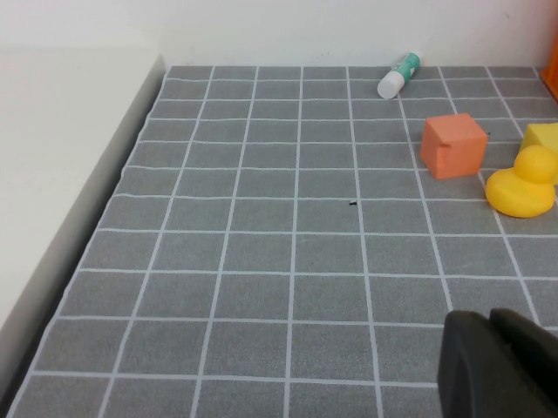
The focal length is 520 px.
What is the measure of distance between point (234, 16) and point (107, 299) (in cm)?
37.0

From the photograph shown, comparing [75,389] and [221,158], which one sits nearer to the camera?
[75,389]

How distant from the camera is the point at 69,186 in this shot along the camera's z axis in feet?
1.438

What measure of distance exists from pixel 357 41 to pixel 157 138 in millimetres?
253

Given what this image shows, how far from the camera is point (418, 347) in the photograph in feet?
1.064

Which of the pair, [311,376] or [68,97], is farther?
[68,97]

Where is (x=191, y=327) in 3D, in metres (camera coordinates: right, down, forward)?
(-0.055, 0.072, 0.341)

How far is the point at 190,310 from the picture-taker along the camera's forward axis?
352mm

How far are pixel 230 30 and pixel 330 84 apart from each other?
129 millimetres

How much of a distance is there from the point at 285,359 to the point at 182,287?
0.304 feet

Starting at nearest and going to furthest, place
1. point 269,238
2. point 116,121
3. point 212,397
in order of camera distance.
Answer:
point 212,397, point 269,238, point 116,121

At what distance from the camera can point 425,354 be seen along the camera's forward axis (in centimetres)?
32.0

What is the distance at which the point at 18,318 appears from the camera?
0.345m

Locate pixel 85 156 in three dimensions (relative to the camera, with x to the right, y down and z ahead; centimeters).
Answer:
(-16.9, -5.4, 47.1)

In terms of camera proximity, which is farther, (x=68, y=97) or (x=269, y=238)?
(x=68, y=97)

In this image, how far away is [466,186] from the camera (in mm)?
444

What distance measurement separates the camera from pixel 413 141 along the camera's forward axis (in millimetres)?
499

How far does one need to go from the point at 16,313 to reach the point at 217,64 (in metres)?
0.393

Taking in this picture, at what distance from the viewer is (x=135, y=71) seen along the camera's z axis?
599 mm

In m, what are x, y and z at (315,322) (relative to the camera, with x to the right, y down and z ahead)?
(0.025, 0.069, 0.341)

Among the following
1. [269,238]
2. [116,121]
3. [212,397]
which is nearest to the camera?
[212,397]

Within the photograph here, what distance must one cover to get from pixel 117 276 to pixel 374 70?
38.9 centimetres

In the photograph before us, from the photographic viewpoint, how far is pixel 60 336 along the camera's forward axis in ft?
1.113
